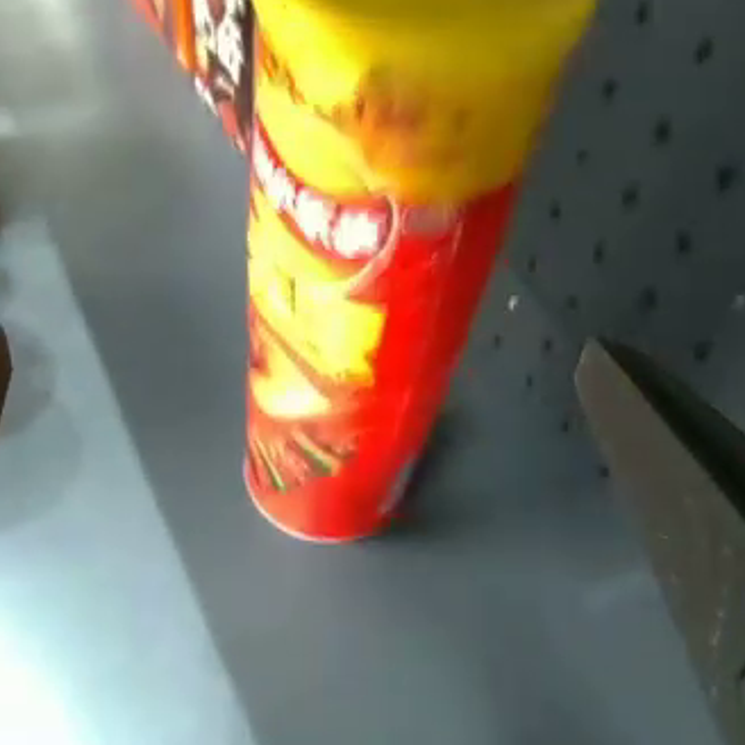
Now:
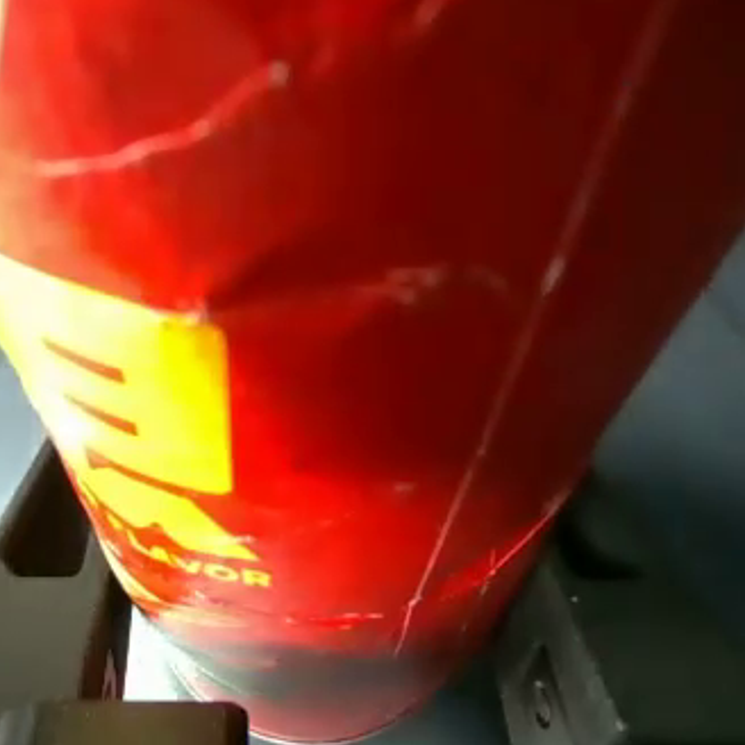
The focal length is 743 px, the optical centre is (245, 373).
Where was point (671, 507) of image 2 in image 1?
[455, 469]
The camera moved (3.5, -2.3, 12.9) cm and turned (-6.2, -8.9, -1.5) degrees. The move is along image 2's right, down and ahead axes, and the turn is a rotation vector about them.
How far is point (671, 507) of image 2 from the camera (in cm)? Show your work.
Same point in image 1: (455, 469)
Lens distortion: small
Without the rotation = (455, 469) rotated by (6.2, 8.9, 1.5) degrees = (582, 398)
Shift in y = 398 - 507 = -109 px
Pixels from centre = 398 - 373 = 25 px
Depth = (focal length * move down - pixels from centre * move ahead) / shift = (743 * (-2.3) - 25 * 12.9) / (-109) = (-1708.9 - 322.5) / (-109) = -2031.4 / (-109) = 18.6 cm
